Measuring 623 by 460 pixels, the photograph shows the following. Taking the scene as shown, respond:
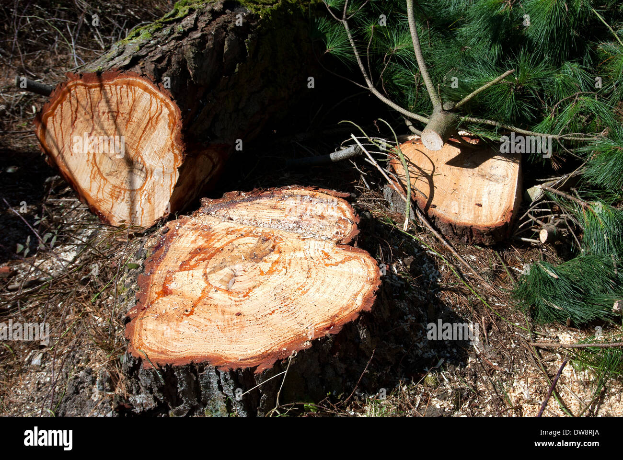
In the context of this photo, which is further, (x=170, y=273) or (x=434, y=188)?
(x=434, y=188)

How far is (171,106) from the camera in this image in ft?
6.93

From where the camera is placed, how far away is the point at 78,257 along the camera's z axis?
2.32m

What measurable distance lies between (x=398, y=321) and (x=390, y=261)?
12.7 inches

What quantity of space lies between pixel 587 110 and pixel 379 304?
1.57 m

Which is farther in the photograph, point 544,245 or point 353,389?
point 544,245

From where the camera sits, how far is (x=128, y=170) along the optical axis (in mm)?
2307

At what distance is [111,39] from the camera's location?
3639 millimetres

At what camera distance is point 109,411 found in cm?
170

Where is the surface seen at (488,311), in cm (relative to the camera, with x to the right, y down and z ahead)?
(86, 40, 212)

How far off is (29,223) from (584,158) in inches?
123

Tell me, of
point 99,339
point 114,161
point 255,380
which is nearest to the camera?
point 255,380

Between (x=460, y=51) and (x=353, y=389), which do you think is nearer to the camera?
(x=353, y=389)

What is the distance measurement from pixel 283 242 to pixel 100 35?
2.88 metres

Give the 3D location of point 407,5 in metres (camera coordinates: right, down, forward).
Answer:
(0.52, -1.22, 2.37)

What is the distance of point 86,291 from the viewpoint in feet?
7.12

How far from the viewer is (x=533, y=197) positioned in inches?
98.2

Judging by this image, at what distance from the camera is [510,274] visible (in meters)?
2.32

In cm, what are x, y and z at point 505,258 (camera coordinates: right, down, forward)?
(106, 16, 239)

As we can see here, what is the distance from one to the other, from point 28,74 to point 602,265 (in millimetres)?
3963

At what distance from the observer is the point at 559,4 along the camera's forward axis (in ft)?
7.45

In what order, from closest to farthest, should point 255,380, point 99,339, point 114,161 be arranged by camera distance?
point 255,380
point 99,339
point 114,161
